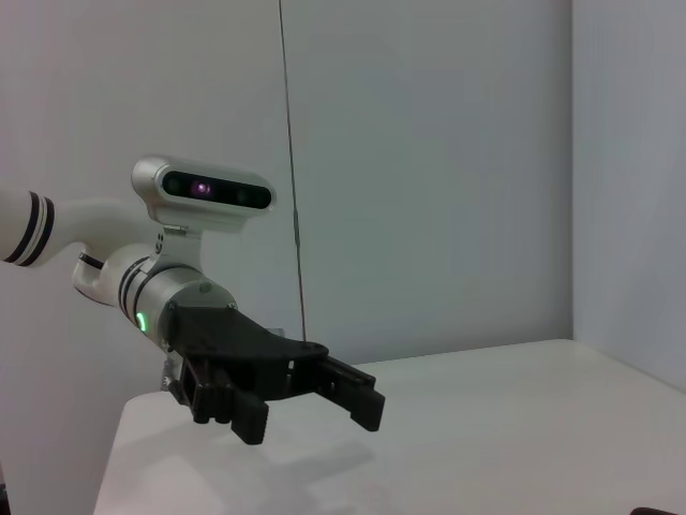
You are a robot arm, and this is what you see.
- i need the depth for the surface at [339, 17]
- roughly 80.8 cm
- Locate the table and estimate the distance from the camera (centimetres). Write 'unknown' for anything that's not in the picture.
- [483, 408], 70.3 cm
